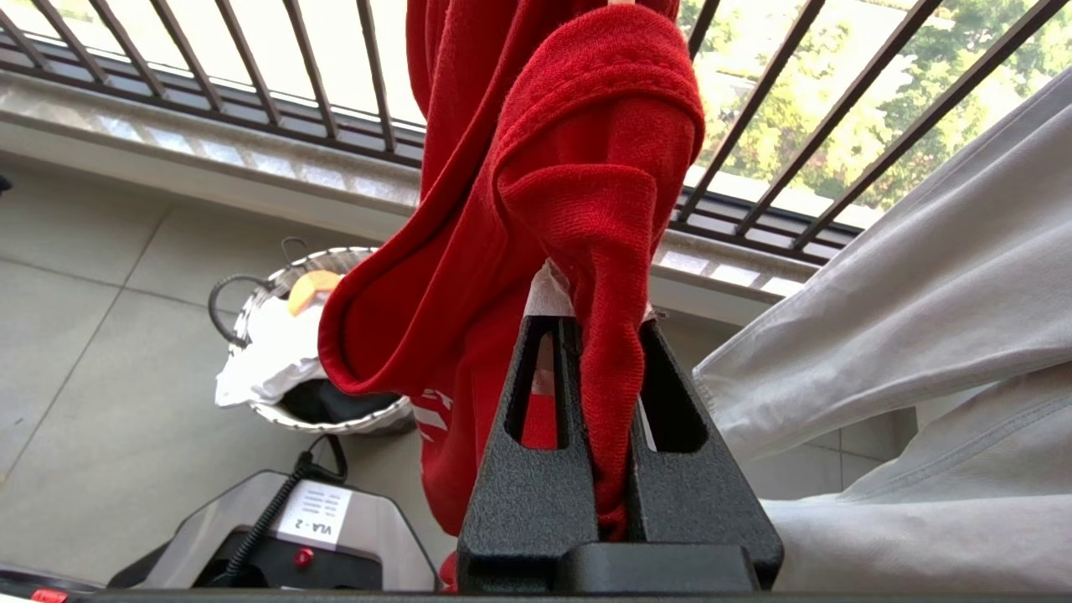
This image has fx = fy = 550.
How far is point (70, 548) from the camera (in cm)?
111.9
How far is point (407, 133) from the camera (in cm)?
110.3
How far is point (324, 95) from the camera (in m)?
1.054
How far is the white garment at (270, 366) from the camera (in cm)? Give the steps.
Physical size ≈ 19.3 cm
Edge pixels: (270, 299), (270, 404)
Apparent size = 404 - 299 = 105 px
Depth = focal length · physical size / apparent size = 550 · 19.3 / 105 = 101.1 cm
